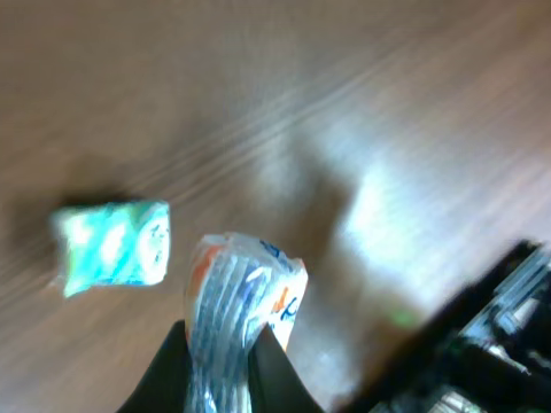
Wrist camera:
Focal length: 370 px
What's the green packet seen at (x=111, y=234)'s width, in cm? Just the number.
7.1
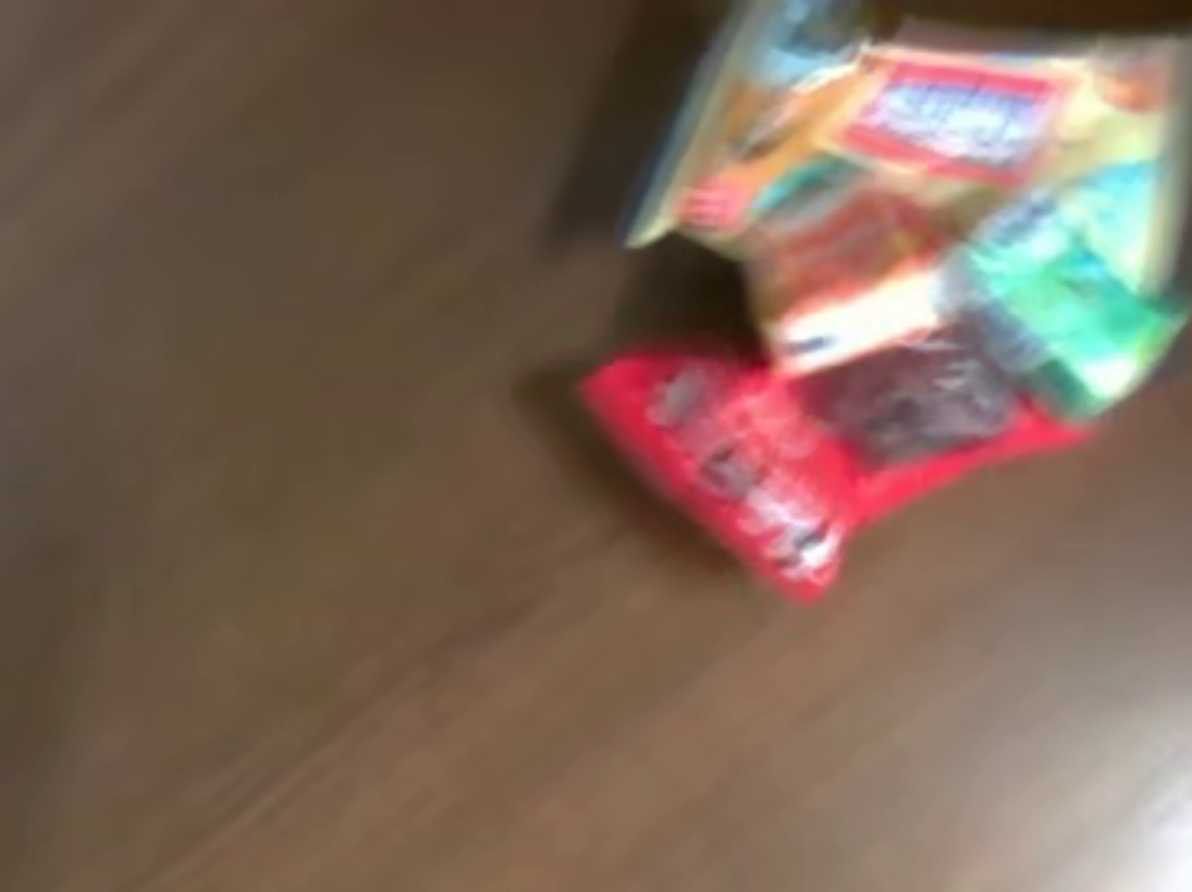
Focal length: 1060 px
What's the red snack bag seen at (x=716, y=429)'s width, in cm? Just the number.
6.2
